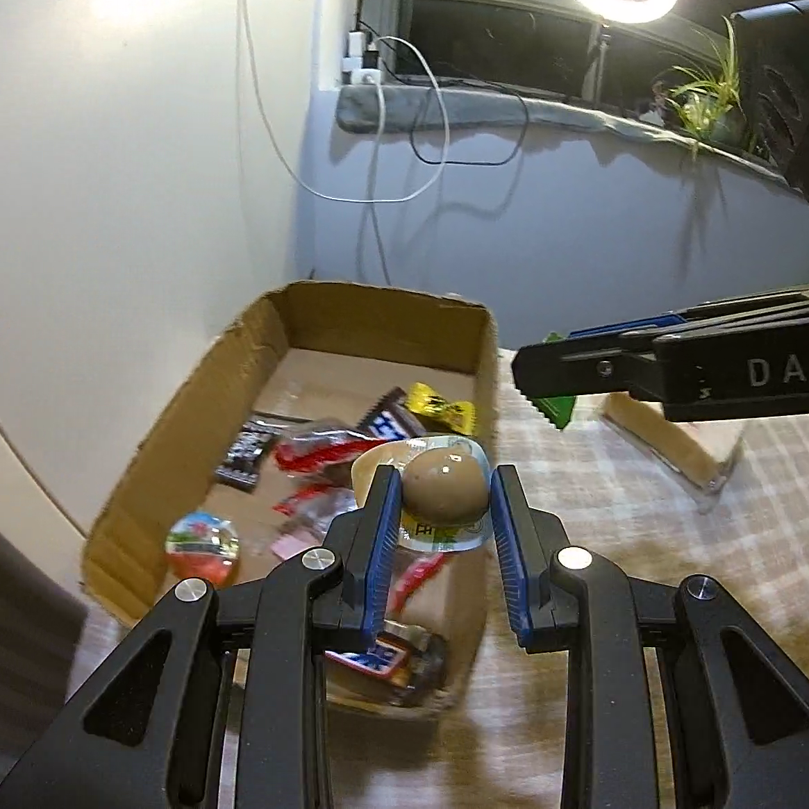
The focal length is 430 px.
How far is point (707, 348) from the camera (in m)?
0.074
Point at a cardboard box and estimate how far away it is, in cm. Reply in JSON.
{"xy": [313, 349], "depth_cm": 33.5}
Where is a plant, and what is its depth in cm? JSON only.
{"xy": [710, 92], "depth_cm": 55.3}
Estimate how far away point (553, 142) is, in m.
0.611
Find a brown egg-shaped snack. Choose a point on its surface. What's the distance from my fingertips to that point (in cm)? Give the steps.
Where the fingertips would meet: pixel (446, 479), depth ≈ 13.1 cm
Brown egg-shaped snack: pixel (444, 481), depth ≈ 12.0 cm
Forward = object depth − fingertip depth = 12.0 − 13.1 = -1.1 cm
Right of the fingertips ≈ 0.0 cm
Down from the fingertips ≈ -0.2 cm
Distance = √(forward² + right² + down²) = √((-1.1)² + 0.0² + (-0.2)²) = 1.1 cm
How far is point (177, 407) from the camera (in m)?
0.201
